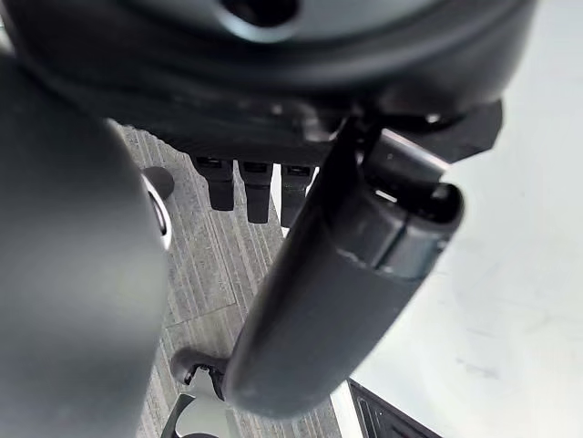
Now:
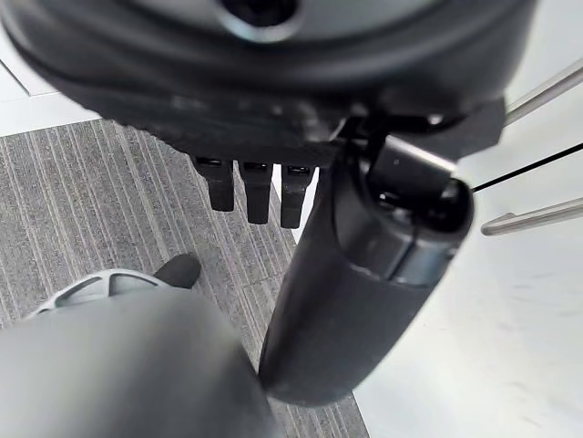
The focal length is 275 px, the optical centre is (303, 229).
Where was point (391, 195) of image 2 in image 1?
on the gripper
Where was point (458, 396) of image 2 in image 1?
hidden
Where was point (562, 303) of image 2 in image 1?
hidden
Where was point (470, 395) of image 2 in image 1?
hidden
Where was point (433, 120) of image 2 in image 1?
on the gripper
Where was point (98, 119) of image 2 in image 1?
hidden
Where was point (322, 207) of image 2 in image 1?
on the gripper
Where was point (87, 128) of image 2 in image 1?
hidden
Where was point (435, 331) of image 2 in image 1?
hidden
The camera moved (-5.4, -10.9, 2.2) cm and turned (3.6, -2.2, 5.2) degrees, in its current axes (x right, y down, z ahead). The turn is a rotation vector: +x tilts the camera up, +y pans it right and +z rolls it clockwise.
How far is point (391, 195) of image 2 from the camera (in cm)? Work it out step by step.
Same point in image 1: it moves with the camera, so can't triangulate
Depth by eye ≈ 5.9 cm
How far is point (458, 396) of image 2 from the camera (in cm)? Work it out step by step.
Same point in image 1: hidden, so can't triangulate
Depth by eye ≈ 31.9 cm
